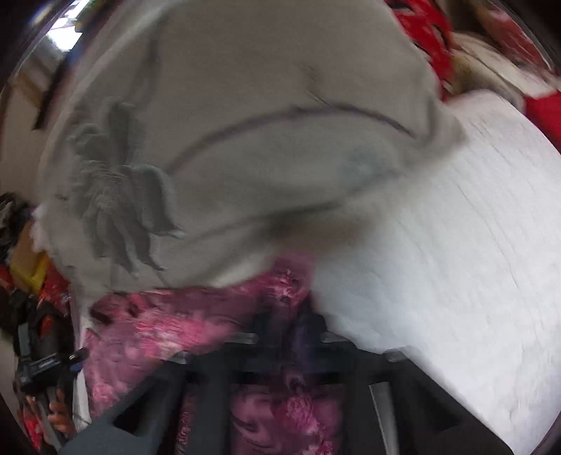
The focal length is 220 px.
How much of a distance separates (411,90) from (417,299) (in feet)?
0.46

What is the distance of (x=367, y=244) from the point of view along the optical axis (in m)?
0.14

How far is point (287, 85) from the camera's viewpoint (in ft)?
0.33

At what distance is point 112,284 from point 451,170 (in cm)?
37.0

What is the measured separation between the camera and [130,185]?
136 mm

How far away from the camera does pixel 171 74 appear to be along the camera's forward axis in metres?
0.09

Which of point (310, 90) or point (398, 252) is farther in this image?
point (398, 252)

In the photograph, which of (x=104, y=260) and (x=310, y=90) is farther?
(x=104, y=260)

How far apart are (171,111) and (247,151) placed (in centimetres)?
5.8

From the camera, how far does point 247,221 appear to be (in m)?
0.16

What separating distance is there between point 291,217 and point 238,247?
1.88 inches

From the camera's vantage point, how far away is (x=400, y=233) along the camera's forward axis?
4.98 inches

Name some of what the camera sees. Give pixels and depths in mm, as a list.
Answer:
- white cover [456, 245]: 103 mm

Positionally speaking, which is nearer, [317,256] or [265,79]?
[265,79]

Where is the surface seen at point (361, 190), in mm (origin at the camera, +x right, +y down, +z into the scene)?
(60, -36, 156)

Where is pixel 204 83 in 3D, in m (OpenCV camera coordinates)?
(-0.046, -0.090, 0.096)

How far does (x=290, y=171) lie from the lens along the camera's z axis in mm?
135

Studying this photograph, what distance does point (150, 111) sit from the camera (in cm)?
10.4
